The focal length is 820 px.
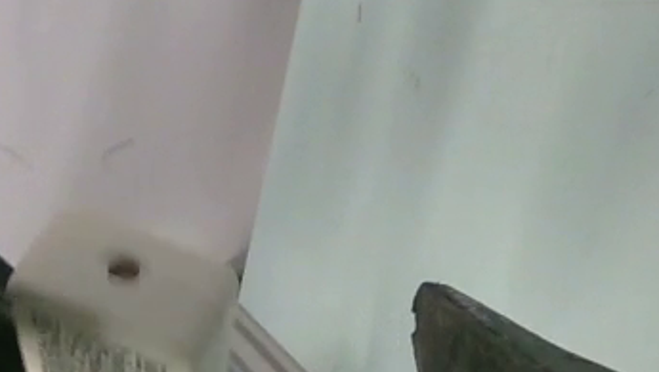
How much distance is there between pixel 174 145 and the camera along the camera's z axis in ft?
2.437

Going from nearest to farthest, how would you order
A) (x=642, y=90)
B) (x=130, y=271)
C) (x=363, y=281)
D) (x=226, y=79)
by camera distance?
(x=130, y=271), (x=642, y=90), (x=363, y=281), (x=226, y=79)

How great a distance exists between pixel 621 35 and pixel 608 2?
0.066 ft

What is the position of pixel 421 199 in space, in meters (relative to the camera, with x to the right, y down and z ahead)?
(0.056, 0.009, 0.548)

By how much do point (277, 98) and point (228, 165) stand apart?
78mm

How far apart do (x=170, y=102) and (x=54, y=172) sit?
0.121 metres

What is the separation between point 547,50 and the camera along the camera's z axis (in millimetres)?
469

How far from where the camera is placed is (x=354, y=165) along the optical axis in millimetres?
609

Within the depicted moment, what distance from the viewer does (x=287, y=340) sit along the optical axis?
67.3 cm

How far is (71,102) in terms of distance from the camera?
68.0cm

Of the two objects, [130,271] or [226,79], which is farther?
[226,79]

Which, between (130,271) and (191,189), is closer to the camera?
(130,271)

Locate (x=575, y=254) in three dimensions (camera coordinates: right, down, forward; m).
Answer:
(0.123, 0.035, 0.444)

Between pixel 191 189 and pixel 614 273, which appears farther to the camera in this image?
pixel 191 189

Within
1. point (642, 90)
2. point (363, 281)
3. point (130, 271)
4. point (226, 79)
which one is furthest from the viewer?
point (226, 79)

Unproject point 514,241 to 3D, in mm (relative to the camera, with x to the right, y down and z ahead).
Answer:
(100, 31, 478)

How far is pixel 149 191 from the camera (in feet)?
2.439

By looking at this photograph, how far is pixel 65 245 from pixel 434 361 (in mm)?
65

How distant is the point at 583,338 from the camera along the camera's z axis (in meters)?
0.437

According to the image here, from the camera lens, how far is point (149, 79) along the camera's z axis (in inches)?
27.92

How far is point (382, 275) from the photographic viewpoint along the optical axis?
1.888 feet

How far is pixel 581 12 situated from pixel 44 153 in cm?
44.1
